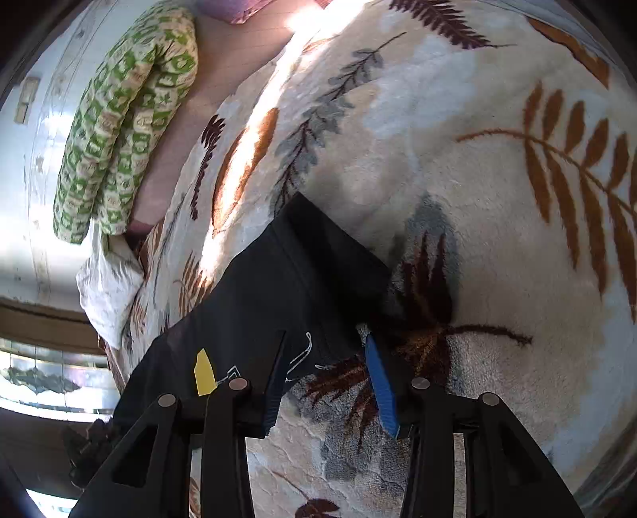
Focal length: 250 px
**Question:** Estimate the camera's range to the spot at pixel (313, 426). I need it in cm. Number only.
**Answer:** 13.7

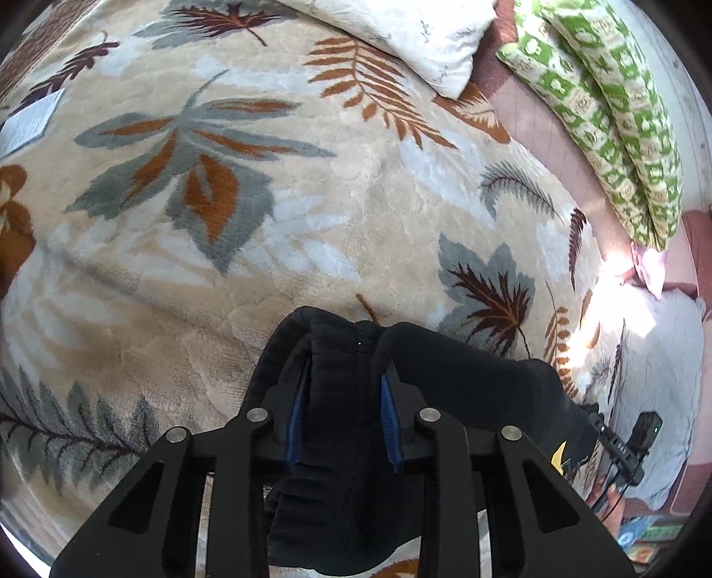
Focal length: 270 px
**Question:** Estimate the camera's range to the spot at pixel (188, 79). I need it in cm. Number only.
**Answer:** 13.1

